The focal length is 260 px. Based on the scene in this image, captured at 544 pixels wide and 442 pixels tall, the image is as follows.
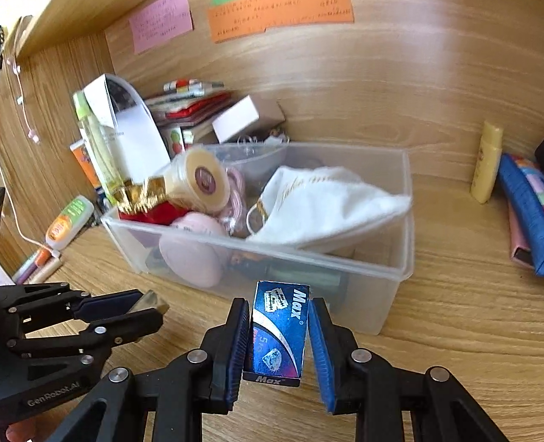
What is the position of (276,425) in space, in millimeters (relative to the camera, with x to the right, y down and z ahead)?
(2, 119, 119)

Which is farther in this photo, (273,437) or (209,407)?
(273,437)

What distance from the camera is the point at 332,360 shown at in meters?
0.074

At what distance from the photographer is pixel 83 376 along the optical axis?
0.083 metres

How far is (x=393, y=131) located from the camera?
29.7 cm

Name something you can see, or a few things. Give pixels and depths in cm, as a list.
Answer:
- wooden desk (471, 363): 11.8 cm
- small blue box (279, 334): 10.7 cm

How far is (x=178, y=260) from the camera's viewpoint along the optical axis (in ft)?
0.641

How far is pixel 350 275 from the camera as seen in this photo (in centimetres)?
12.5

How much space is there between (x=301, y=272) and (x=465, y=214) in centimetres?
22.4

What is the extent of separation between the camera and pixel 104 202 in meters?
0.407

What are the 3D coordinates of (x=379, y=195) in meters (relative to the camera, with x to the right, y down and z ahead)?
(0.067, -0.017, 0.154)

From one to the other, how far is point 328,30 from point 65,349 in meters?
0.382

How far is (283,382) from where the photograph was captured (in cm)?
9.7

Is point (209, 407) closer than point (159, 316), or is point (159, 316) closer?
point (209, 407)

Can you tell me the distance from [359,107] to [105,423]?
0.358 m

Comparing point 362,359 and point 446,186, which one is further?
point 446,186

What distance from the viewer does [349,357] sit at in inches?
2.90

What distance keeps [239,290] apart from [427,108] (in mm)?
294
